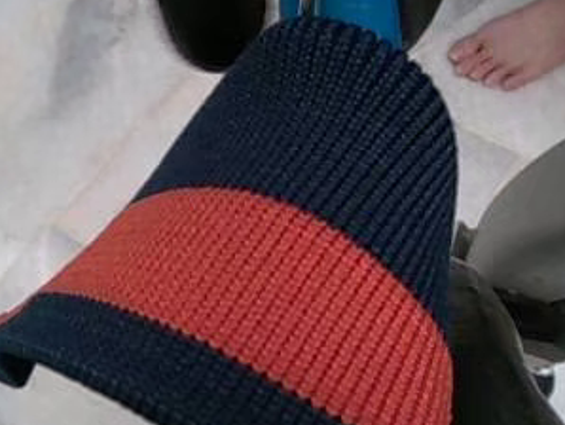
Where along the depth axis is the navy garment @ (309,274), counting from the camera?
A: 28 mm
B: 115 mm
C: 231 mm
D: 57 mm
Answer:
D
Please give distance of point (340,363) from the navy garment @ (309,274).
Answer:
7 mm
What distance separates point (340,363) from the camera?
A: 119 mm
B: 54 mm
Answer:
B
Please estimate how far point (366,101) lies from point (109,2).
A: 961 mm
B: 636 mm
C: 421 mm
D: 278 mm
Answer:
A
Is point (72,226) out past 2000 mm from the camera?
A: No
B: Yes
Answer:
A
how far away is point (109,2) from the camera in this shot
A: 3289 mm
B: 1457 mm
C: 2189 mm
D: 970 mm
Answer:
D
How far away from the viewer does point (105,120) sit?
A: 916 mm
B: 1613 mm
Answer:
A
